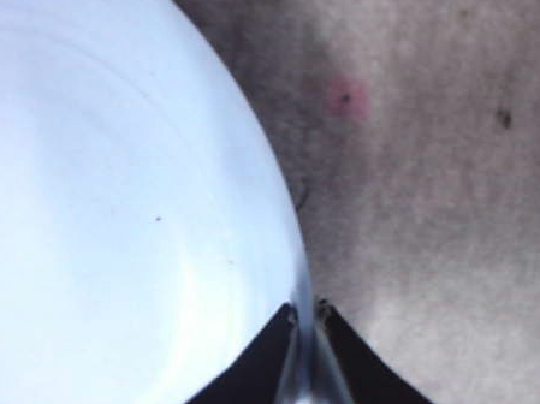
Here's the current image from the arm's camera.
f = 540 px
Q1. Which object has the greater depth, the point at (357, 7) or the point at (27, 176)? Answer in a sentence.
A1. The point at (27, 176) lies farther out.

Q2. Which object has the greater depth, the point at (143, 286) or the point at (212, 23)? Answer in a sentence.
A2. The point at (143, 286) lies farther out.

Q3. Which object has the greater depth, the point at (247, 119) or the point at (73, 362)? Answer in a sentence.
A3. The point at (73, 362) lies farther out.

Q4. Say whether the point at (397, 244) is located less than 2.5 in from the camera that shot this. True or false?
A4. false

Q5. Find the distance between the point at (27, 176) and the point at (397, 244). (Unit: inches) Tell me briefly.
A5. Straight line: 4.2 in.

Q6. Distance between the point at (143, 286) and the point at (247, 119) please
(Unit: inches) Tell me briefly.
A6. Estimated: 2.3 in.

